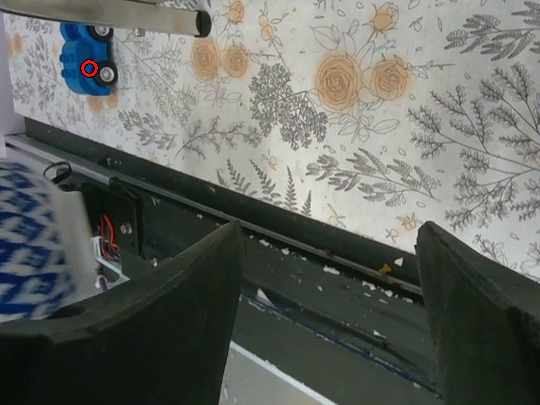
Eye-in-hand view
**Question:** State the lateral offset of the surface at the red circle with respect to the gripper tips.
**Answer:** left: 25.6 centimeters

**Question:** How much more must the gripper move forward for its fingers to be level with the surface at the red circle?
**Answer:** 29.7 centimeters

